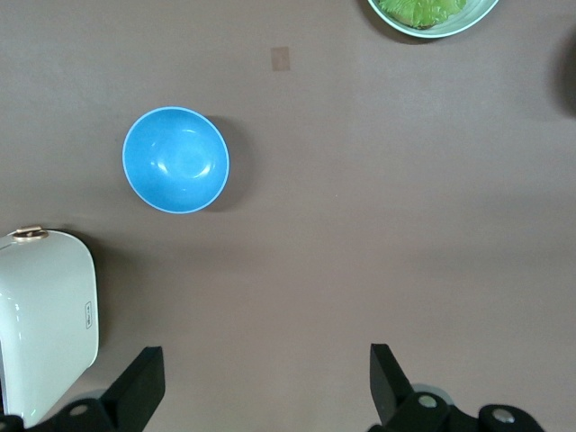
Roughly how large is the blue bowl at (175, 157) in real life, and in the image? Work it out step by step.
Physical size ~ 13.4 cm
Edges: (122, 159), (229, 159)
Size in the image = 229 - 122 = 107 px
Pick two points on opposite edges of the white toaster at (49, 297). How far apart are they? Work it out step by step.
Physical size ~ 23.5 cm
Edges: (49, 230), (49, 409)
Size in the image = 409 - 230 = 179 px
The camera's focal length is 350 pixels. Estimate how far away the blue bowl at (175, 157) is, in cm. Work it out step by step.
Distance = focal length * physical size / size in the image = 350 * 13.4 / 107 = 43.8 cm
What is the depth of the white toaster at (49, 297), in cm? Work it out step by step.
Distance = focal length * physical size / size in the image = 350 * 23.5 / 179 = 45.9 cm
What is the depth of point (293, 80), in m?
0.471
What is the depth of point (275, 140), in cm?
49.0
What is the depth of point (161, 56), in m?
0.462
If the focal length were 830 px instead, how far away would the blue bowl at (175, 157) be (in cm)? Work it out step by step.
Distance = focal length * physical size / size in the image = 830 * 13.4 / 107 = 103.9 cm
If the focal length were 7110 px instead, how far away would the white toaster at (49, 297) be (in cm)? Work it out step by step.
Distance = focal length * physical size / size in the image = 7110 * 23.5 / 179 = 933.4 cm
